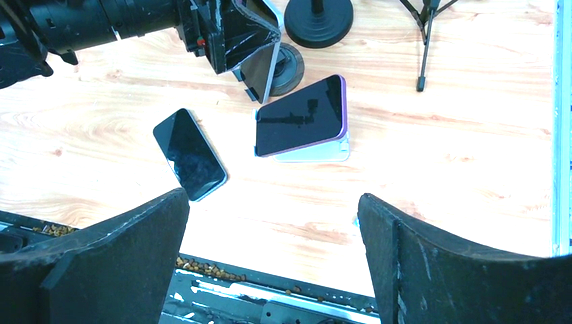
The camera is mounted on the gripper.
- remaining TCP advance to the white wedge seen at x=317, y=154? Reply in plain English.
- For the fingertips to be even with the white wedge seen at x=317, y=154, the arm must advance 19.3cm.
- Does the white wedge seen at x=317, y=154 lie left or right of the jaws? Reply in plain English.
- In the photo, the white wedge seen at x=317, y=154 is found to the right of the gripper.
